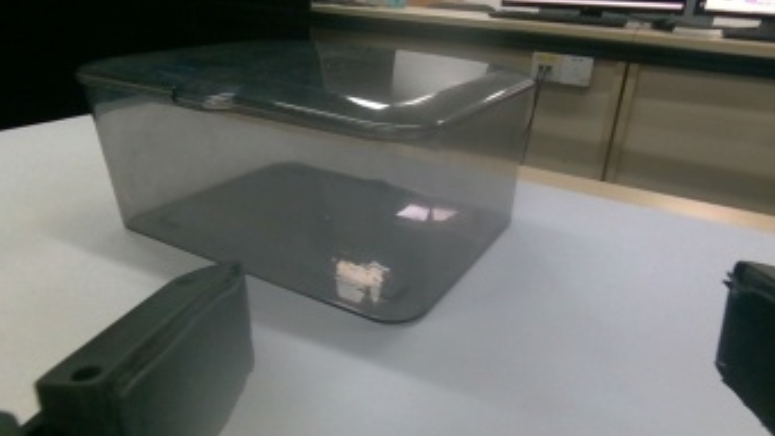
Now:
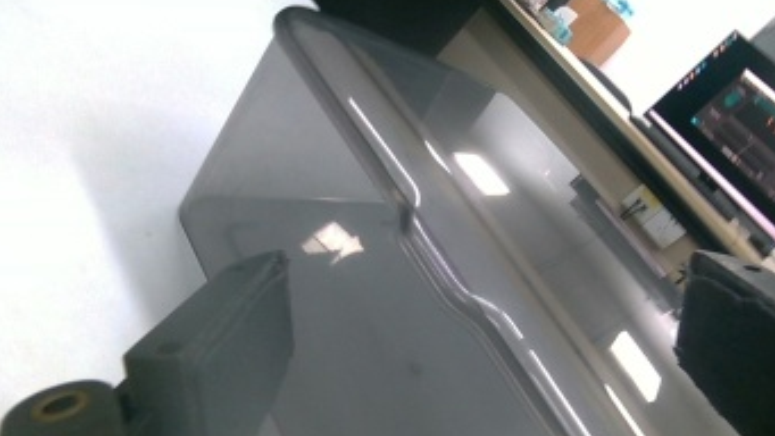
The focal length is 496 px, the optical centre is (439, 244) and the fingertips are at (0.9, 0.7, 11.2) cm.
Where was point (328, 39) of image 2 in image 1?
[115, 63]
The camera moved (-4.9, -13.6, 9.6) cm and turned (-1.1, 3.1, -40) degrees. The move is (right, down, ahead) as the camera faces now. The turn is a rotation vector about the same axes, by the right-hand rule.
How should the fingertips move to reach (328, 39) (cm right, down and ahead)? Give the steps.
Match in image 1: (115, 63)
Lens distortion: small
Without the rotation = (115, 63) rotated by (1.1, -3.1, 40) degrees = (280, -135)
Parallax in y = -135 − 39 = -174 px
Pixels from centre = -135 − 244 = -379 px
Depth = (focal length × move down − pixels from centre × move ahead) / parallax = (496 × (-13.6) − (-379) × 9.6) / (-174) = (-6745.6 − (-3638.4)) / (-174) = -3107.2 / (-174) = 17.9 cm
Right of the camera = (x − centre x) × depth / focal length = (328 − 439) × 17.9 / 496 = -4.0 cm
Down from the camera = (y − centre y) × depth / focal length = (39 − 244) × 17.9 / 496 = -7.4 cm
Offset = (right, down, depth) − fingertips = (-4.0, -7.4, 17.9) − (0.9, 0.7, 11.2) = (-4.9, -8.1, 6.7) cm
Between the fingers? no
